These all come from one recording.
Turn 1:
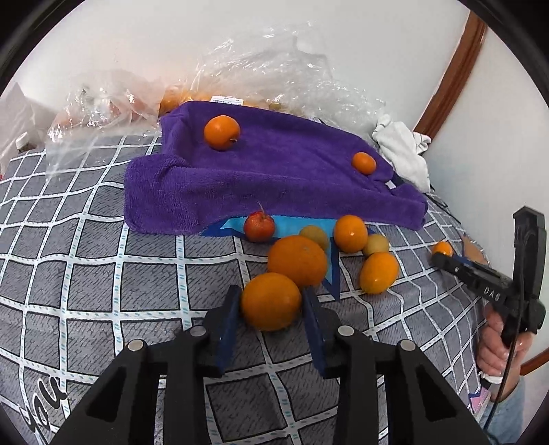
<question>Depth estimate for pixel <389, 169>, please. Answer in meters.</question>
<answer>0.311 metres</answer>
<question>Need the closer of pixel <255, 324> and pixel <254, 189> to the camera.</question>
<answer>pixel <255, 324></answer>
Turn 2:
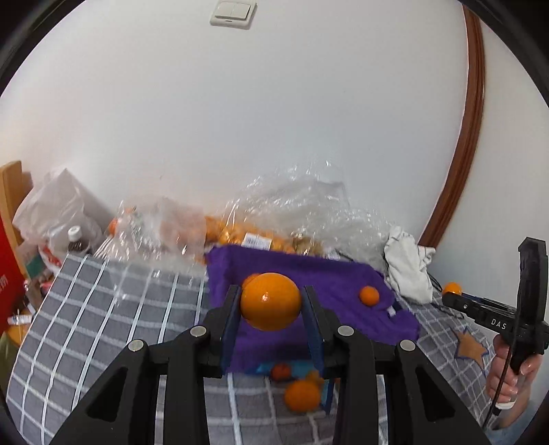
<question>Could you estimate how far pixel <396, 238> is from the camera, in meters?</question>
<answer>0.567 metres</answer>
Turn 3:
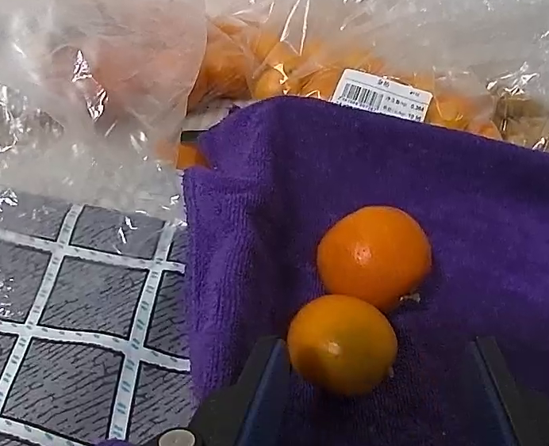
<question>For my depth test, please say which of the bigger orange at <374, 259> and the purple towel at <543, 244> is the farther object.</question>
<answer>the purple towel</answer>
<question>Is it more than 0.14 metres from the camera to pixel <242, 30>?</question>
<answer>yes</answer>
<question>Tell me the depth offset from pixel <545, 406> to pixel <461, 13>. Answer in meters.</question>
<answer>0.227 metres</answer>
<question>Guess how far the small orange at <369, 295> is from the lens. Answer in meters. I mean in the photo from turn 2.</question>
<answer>0.364 metres</answer>
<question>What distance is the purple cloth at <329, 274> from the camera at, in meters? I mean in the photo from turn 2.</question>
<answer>0.433 metres</answer>
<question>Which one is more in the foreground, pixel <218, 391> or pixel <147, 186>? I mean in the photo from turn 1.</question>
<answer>pixel <218, 391></answer>
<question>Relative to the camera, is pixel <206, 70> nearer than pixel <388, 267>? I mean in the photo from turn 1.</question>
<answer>no</answer>
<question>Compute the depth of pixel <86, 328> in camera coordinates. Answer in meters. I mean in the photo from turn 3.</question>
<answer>0.163 metres</answer>
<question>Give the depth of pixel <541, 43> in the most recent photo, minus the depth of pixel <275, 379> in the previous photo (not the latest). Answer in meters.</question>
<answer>0.099 metres</answer>
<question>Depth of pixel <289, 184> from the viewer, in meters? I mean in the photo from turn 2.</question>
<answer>0.480 metres</answer>
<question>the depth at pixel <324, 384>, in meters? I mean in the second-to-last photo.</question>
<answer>0.213 metres</answer>
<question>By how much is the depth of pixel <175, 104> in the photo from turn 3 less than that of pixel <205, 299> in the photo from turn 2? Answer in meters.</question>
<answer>0.062 metres</answer>
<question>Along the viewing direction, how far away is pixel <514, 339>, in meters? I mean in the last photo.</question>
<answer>0.184 metres</answer>
